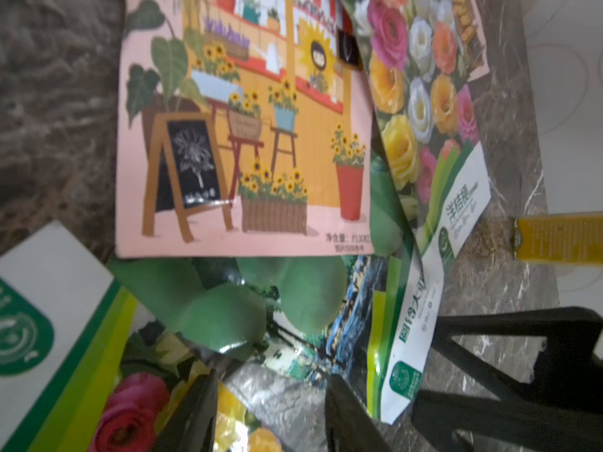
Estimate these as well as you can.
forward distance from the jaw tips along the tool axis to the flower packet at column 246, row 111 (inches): 1.7
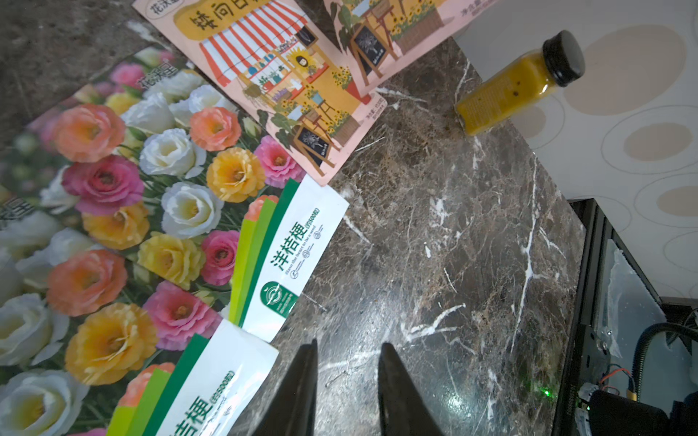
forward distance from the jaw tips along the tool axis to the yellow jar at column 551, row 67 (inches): 7.2
